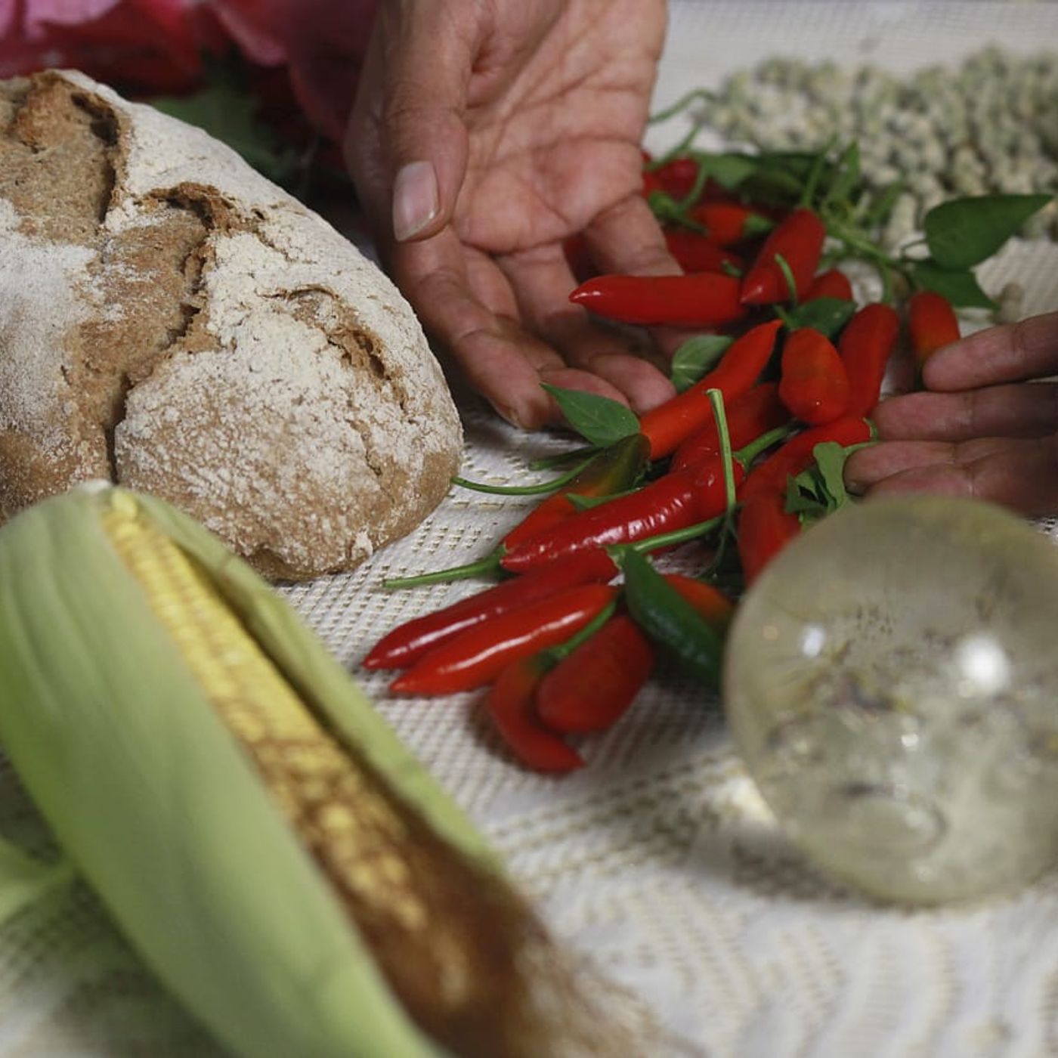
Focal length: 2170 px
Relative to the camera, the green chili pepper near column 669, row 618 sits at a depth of 61.0 centimetres.
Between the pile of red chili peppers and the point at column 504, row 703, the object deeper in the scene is the pile of red chili peppers.
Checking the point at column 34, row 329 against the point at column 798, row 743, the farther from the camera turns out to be the point at column 34, row 329.
